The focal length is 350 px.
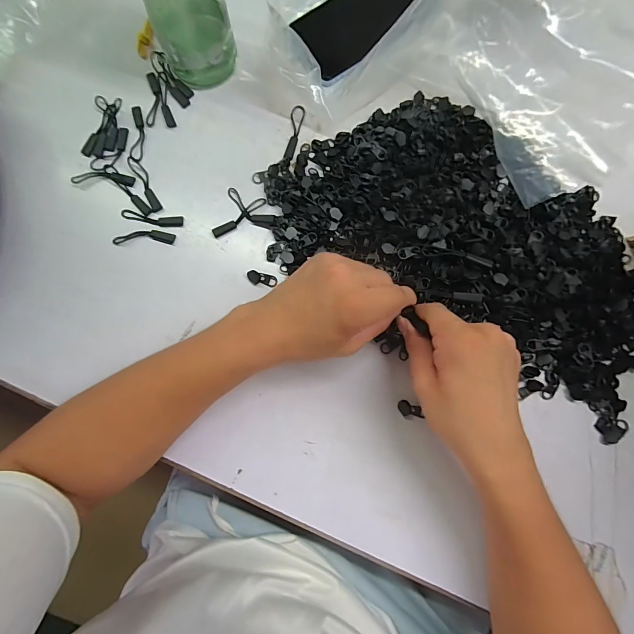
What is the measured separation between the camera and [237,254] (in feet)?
1.131

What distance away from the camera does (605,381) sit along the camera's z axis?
0.317 metres

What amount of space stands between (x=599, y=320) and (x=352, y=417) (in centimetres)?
23.7

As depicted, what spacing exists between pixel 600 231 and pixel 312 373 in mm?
307

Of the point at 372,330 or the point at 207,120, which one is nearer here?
the point at 372,330

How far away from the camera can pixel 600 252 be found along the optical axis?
1.089 ft

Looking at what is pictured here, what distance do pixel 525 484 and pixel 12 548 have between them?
31.3cm

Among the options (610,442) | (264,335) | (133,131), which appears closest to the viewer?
(264,335)

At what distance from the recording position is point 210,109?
370mm

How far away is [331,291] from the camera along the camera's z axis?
229mm

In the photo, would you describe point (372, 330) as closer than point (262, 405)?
Yes

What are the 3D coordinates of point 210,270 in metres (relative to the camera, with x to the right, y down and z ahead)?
(-0.103, -0.044, 0.341)

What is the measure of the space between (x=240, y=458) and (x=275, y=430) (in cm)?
3.9

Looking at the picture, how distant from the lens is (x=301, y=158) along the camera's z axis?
14.03 inches

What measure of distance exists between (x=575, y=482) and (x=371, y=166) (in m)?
0.339

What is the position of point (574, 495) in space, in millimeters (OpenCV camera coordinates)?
(224, 156, 309)

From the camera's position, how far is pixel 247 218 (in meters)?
0.349

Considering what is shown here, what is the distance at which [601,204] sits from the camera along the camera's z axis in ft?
1.169

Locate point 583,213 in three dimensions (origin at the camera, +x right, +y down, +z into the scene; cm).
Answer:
(25.8, -10.0, 34.3)

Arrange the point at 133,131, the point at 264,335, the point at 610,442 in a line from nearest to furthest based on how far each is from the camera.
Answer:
the point at 264,335 < the point at 610,442 < the point at 133,131

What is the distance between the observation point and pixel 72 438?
258 mm

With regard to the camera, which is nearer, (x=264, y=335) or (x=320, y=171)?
(x=264, y=335)

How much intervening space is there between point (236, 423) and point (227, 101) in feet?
1.074
